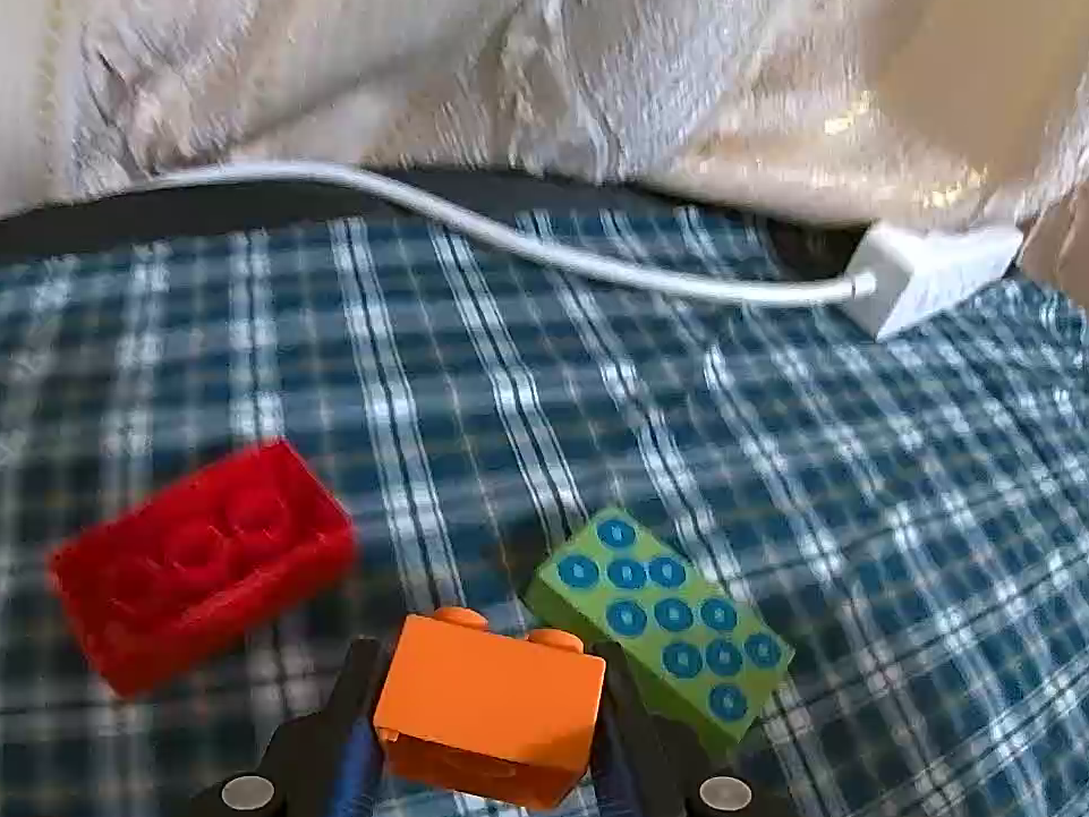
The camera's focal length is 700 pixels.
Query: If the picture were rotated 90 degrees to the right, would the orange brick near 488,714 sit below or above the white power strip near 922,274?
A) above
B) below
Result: A
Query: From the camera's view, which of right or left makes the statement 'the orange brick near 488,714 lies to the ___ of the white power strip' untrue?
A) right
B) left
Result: A
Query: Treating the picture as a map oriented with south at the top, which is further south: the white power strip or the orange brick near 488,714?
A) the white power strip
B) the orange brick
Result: A
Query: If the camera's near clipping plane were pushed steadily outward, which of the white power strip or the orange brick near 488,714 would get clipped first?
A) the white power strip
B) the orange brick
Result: B
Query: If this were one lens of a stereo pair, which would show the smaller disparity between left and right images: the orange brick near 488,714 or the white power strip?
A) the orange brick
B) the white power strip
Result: B
